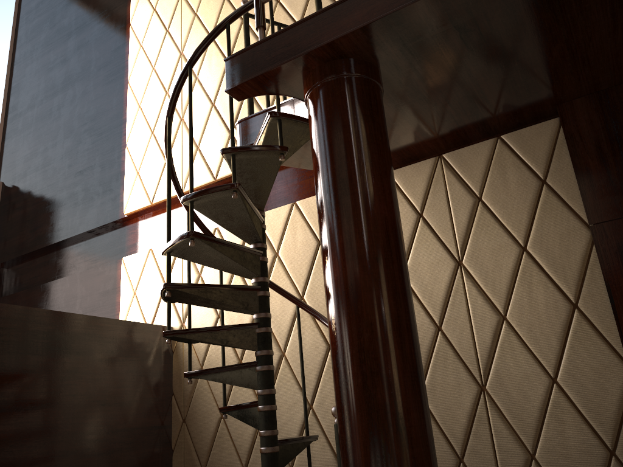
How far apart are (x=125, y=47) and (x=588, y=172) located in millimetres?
3843

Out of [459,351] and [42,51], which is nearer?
[459,351]

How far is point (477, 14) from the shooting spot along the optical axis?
1.92 metres

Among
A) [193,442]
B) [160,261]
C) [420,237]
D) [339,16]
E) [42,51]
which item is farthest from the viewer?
[42,51]

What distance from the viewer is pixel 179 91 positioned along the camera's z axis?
2.55m

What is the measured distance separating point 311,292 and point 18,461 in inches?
63.4

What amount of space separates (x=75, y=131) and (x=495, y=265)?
3812 millimetres

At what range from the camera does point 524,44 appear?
210cm

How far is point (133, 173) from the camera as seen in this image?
4.10 m

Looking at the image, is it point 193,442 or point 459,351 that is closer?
point 459,351

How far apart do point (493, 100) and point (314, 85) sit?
89cm

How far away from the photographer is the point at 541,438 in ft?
7.38

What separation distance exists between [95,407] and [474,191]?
2.27 meters

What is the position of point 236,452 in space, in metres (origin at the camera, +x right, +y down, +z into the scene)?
(-0.42, 1.23, 3.01)

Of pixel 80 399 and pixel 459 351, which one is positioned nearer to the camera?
pixel 459 351

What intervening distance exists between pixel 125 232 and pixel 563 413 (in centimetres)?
321

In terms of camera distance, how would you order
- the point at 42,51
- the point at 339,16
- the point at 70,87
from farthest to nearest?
the point at 42,51, the point at 70,87, the point at 339,16

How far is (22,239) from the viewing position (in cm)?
474

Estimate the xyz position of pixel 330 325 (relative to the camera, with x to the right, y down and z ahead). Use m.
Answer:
(0.06, 0.32, 1.87)

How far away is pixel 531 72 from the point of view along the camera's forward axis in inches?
90.1

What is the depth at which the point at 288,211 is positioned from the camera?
3234 mm

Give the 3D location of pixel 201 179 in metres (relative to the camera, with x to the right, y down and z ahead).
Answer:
(-0.75, -0.37, 3.69)

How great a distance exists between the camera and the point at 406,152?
9.47 feet
